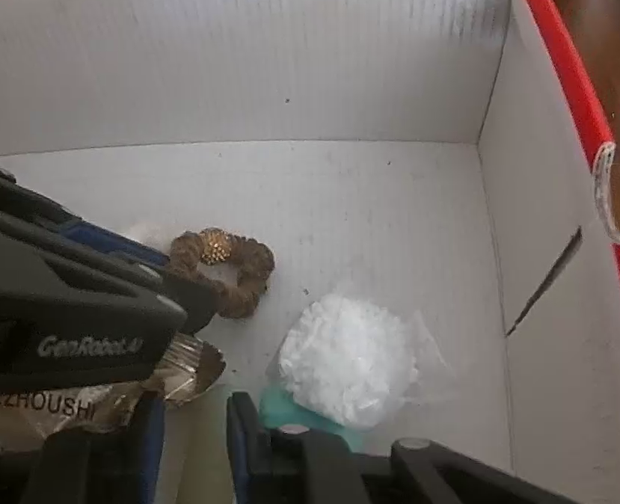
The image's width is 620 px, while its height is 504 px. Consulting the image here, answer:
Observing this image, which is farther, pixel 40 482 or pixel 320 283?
pixel 320 283

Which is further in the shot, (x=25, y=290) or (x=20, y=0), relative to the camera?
(x=20, y=0)

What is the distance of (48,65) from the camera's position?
0.224 meters

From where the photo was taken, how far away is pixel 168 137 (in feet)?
0.879

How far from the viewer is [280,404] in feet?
0.599

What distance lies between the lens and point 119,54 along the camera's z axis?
0.223 meters

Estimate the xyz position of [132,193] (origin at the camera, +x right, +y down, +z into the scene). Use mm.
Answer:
(-85, -29, 258)

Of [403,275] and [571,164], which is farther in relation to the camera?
[403,275]

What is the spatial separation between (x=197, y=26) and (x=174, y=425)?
16.1 centimetres

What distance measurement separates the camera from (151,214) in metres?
0.252

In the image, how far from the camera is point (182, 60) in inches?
8.98

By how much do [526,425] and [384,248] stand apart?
0.097 meters

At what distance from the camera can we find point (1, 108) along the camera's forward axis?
0.797 ft

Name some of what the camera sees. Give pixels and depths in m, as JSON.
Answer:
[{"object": "foil snack packet", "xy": [61, 408], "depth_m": 0.161}, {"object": "pale green cylinder", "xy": [203, 482], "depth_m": 0.173}]

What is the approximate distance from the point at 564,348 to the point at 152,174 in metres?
0.200

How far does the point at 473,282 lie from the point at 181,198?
13.8 cm

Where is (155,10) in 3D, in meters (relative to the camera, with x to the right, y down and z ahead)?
(-0.059, -0.099, 0.205)

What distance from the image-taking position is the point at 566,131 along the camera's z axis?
15.2 cm
